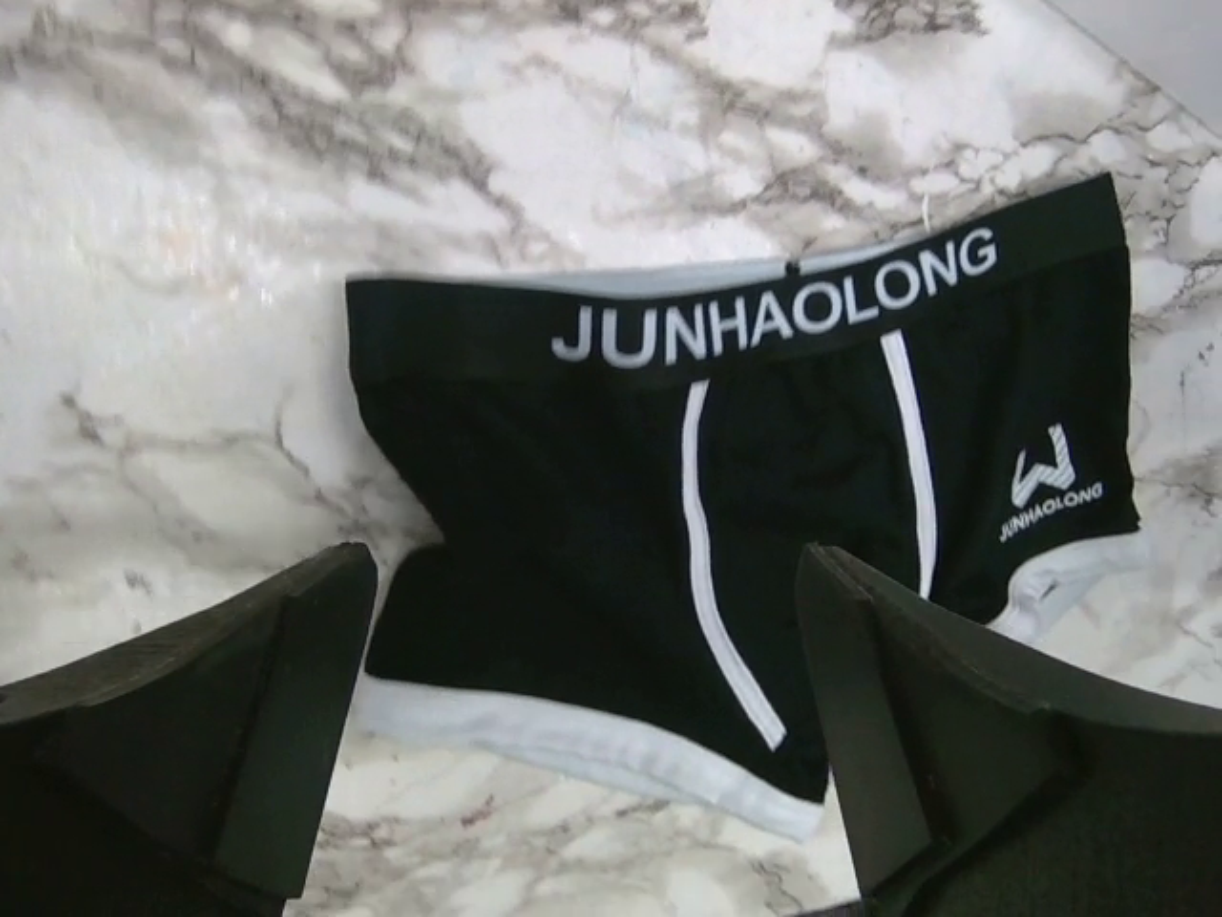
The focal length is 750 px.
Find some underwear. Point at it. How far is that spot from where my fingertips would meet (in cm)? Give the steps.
Where the fingertips would meet: at (583, 563), depth ~ 14.9 cm
Underwear: at (625, 444), depth ~ 24.9 cm
Ahead = object depth - fingertip depth = 24.9 - 14.9 = 10.0 cm
Right of the fingertips ~ 0.9 cm
Down from the fingertips ~ -2.7 cm
Straight-line distance = sqrt(ahead**2 + right**2 + down**2) = sqrt(10.0**2 + 0.9**2 + (-2.7)**2) = 10.4 cm
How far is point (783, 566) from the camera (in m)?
0.287
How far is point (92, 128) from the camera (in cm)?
19.3
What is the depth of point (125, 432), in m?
0.207
